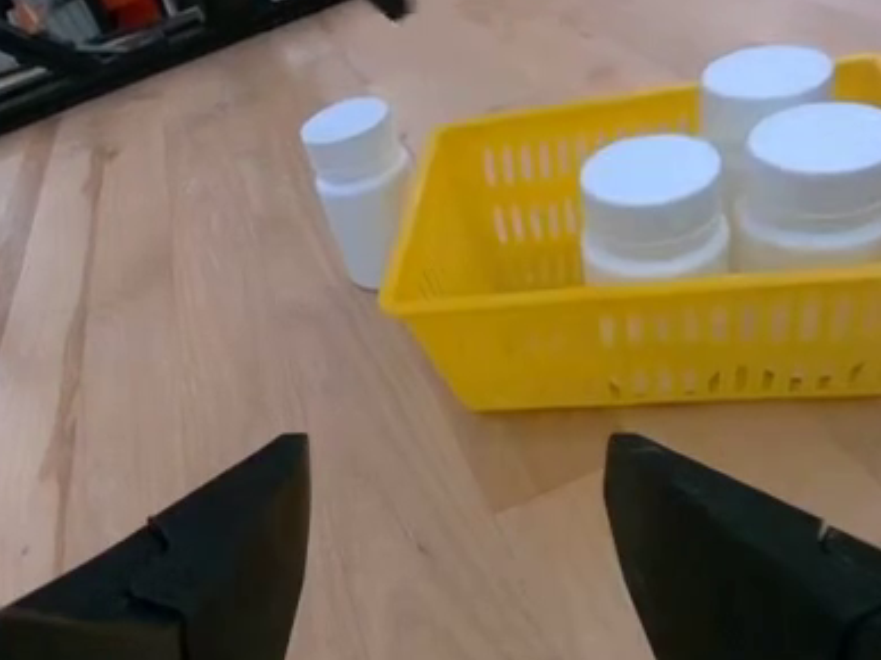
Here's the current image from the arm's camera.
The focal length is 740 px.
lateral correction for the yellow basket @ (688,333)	right
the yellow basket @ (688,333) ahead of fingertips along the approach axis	9.1 centimeters
